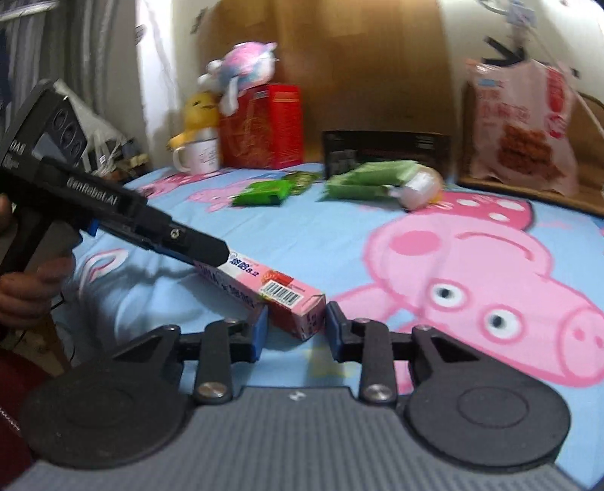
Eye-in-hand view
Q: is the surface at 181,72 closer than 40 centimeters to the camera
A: No
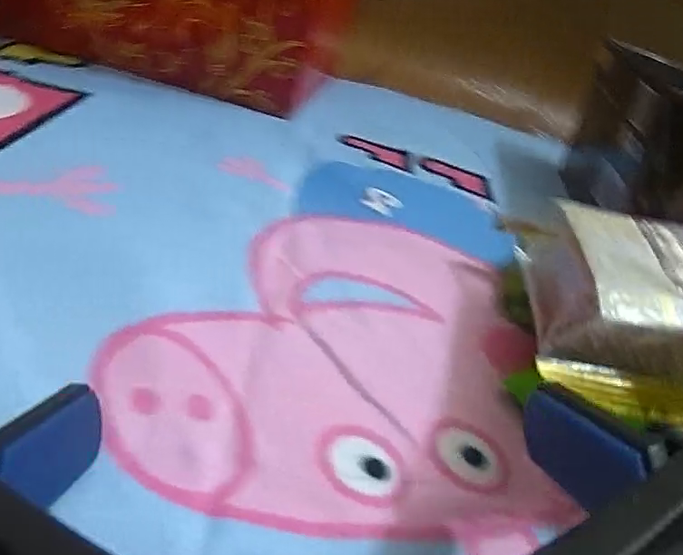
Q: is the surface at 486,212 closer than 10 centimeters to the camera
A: No
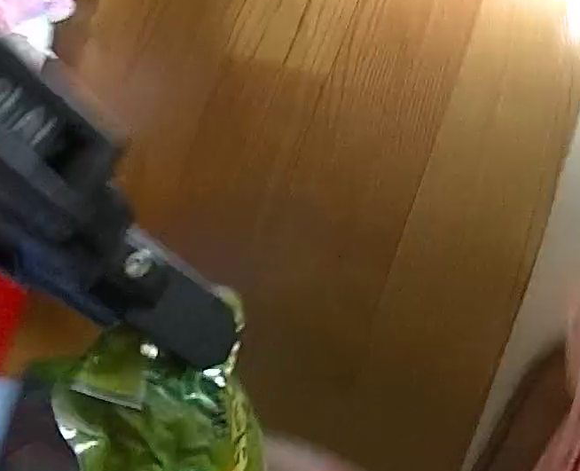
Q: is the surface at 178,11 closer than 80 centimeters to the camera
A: Yes
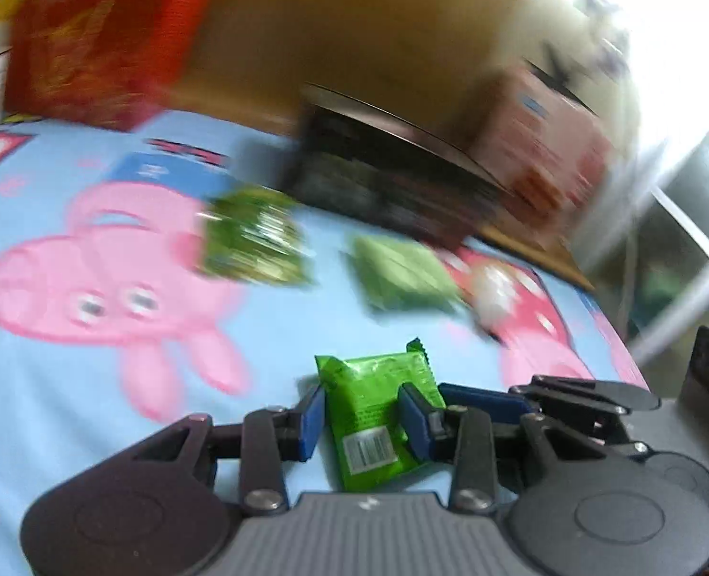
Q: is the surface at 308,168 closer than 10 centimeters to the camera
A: No
